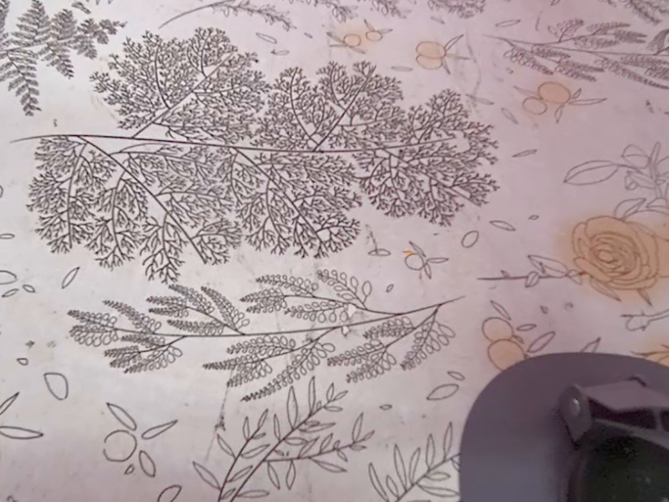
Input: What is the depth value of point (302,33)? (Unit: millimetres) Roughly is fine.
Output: 256
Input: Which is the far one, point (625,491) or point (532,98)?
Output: point (532,98)
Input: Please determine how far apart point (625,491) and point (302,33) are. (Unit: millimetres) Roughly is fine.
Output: 182
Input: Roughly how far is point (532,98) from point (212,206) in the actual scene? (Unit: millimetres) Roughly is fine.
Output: 124
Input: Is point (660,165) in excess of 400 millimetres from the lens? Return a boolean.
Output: false
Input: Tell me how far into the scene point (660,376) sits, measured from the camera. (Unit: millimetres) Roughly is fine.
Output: 187
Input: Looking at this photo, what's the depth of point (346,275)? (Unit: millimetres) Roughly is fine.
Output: 197
